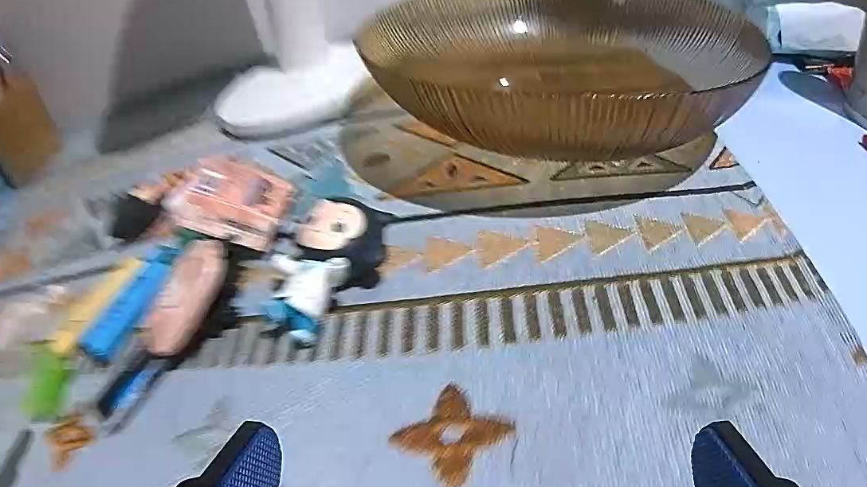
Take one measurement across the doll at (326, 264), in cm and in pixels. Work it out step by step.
Actual size ≈ 8.4 cm
Opposite edges: (274, 330), (371, 209)
Size in pixels = √((371 - 274)² + (330 - 209)²) = 155 px
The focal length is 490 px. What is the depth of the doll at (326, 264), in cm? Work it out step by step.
Distance from the camera = focal length · actual size / size in pixels = 490 · 8.4 / 155 = 26.6 cm
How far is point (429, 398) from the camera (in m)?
0.218
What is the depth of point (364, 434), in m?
0.207
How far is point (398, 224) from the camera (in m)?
0.296
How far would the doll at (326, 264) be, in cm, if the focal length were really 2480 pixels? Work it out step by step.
Distance from the camera = focal length · actual size / size in pixels = 2480 · 8.4 / 155 = 134.4 cm
